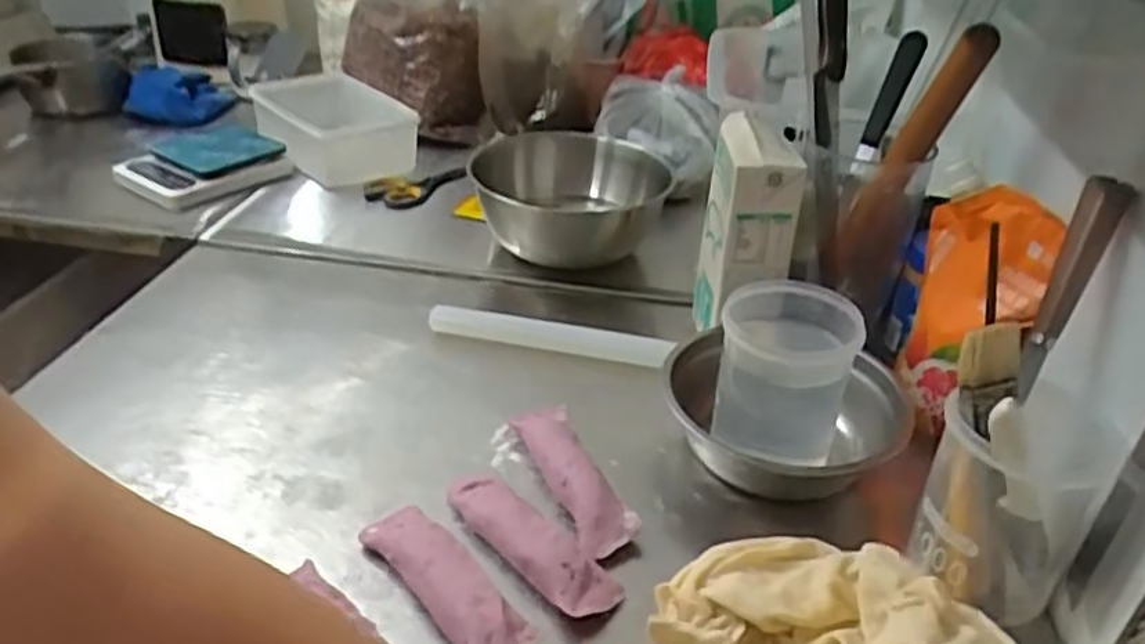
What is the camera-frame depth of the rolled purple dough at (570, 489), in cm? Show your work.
Edges: (530, 413), (620, 548)
Physical span across the view ≈ 12.1 cm
Span in pixels = √((620 - 530)² + (548 - 413)²) = 162 px
Focal length ≈ 850 px
Distance from the camera = focal length × physical span / span in pixels = 850 × 12.1 / 162 = 63.5 cm
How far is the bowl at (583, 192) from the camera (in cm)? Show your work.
Edges: (470, 179), (675, 179)
Physical span across the view ≈ 22.2 cm
Span in pixels = 675 - 470 = 205 px
Distance from the camera = focal length × physical span / span in pixels = 850 × 22.2 / 205 = 92.0 cm
